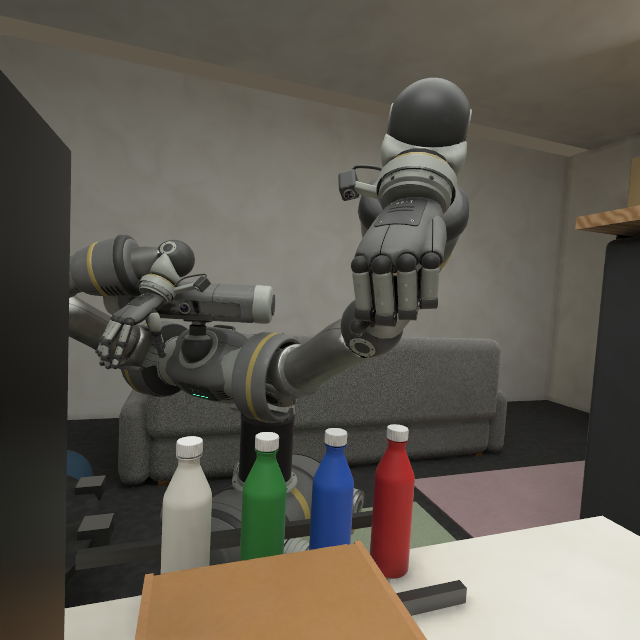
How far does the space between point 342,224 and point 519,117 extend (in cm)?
201.3

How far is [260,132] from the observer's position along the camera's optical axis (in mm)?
3617

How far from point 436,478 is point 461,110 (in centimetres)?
260.9

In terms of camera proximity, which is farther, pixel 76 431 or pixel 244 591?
pixel 76 431

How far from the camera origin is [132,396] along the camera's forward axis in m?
2.362

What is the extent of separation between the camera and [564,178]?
4773mm

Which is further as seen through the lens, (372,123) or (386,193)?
(372,123)

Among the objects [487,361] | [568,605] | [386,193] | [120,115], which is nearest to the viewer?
[386,193]

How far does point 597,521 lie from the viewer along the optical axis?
773mm

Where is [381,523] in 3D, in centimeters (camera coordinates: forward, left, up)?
(58.2, -9.1, -30.2)

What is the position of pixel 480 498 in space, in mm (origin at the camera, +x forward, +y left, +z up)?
(2319, -948, -1054)

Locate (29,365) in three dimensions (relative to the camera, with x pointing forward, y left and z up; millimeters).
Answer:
(157, 116, -18)

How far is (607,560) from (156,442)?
215.6cm

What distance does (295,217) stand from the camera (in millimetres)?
3778

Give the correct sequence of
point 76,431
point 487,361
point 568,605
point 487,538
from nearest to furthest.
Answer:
point 568,605
point 487,538
point 487,361
point 76,431

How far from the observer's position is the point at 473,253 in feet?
14.579

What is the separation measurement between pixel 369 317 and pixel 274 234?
355.5 centimetres

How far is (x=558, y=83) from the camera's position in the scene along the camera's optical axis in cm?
323.1

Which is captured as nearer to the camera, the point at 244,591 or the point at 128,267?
the point at 244,591

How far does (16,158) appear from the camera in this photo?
0.458ft

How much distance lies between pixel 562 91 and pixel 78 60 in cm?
400.2

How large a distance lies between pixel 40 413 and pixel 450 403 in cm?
286.9

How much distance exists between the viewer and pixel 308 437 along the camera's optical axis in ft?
8.270
